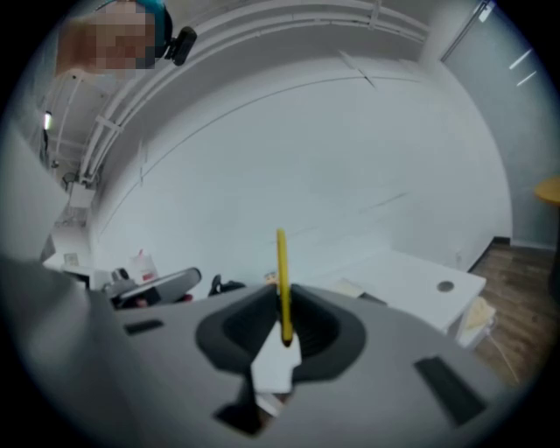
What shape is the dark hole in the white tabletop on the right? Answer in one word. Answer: Round
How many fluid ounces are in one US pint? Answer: There are 16 US fluid ounces in one US pint.
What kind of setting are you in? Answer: You are in an indoor workspace with white walls and white desks.
I need the actual distance from the thin yellow stick at x=282, y=263 to pixel x=361, y=277, not the on-screen one. Answer: around 26 inches
Depth reading at the thin yellow stick at x=282, y=263? Answer: around 4 inches
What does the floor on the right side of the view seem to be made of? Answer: The floor seems to be made of wood or wood-look planks.
please estimate depth for pixel x=346, y=288 Answer: around 18 inches
